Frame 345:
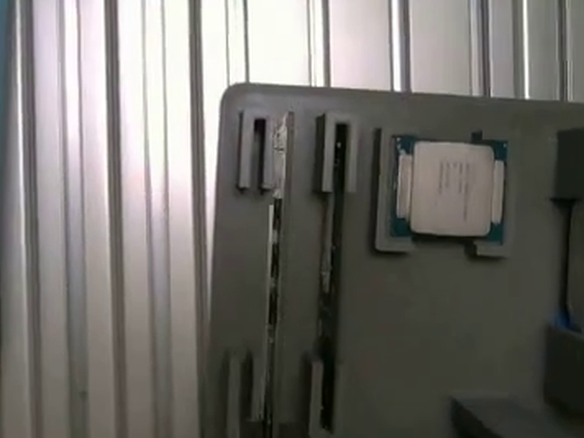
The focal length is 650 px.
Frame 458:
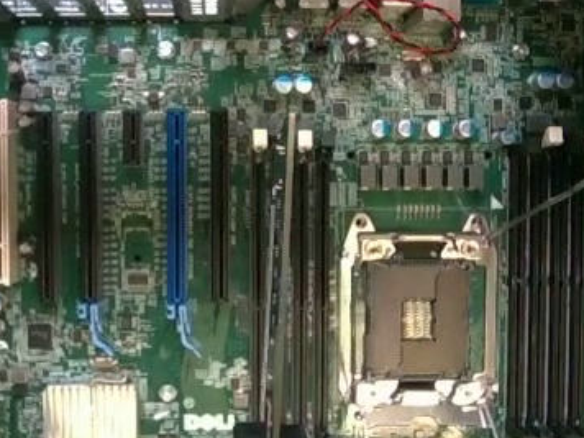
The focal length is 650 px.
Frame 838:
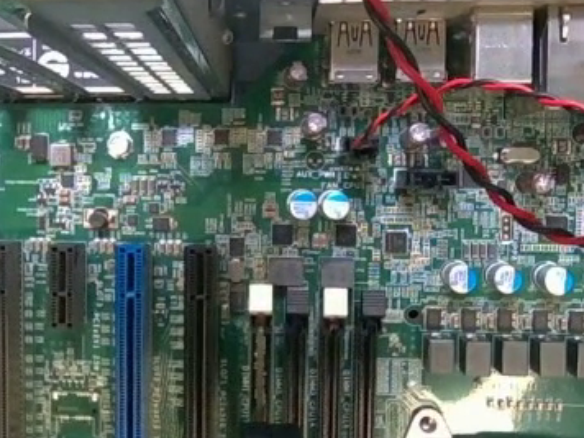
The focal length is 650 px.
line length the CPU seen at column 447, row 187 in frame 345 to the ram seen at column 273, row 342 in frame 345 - 10.6 centimetres
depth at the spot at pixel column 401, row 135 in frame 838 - 19.3 centimetres
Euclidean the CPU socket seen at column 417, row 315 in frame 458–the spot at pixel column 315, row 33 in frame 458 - 14.5 centimetres
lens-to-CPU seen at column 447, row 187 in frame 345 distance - 30.3 centimetres
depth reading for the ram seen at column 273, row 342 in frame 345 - 29.8 centimetres
